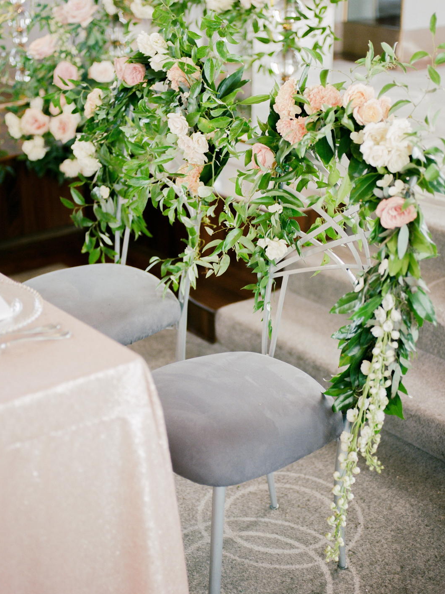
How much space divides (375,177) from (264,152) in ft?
0.74

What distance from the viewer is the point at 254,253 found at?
144 centimetres

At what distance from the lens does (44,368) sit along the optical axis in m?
0.92

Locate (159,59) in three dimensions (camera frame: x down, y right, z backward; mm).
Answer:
(-479, -128, -1430)

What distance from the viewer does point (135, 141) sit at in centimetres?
153

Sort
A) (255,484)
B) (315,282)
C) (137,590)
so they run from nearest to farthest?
(137,590) < (255,484) < (315,282)

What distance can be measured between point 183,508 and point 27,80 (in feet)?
6.38

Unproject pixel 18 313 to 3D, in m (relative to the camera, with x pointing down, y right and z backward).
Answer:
(0.02, -0.30, -1.05)

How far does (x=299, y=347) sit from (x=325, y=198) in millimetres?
941

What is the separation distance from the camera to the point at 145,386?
949 millimetres

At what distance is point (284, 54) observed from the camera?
2.69 m

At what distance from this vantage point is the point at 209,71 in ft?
4.34

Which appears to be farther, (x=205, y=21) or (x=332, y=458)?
(x=332, y=458)

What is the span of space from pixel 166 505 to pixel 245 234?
1.54 meters

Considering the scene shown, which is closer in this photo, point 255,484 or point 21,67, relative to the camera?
point 255,484

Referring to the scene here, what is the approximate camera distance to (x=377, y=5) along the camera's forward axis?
585cm

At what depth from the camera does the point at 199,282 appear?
2.68 meters

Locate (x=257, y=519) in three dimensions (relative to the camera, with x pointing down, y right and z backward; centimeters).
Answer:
(53, 8, -170)

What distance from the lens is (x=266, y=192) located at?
1.30 m

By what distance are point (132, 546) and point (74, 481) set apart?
5.6 inches

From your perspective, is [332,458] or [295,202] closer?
[295,202]

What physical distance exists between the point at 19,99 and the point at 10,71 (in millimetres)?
722

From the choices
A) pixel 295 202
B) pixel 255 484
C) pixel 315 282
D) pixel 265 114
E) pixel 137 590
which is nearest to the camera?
pixel 137 590
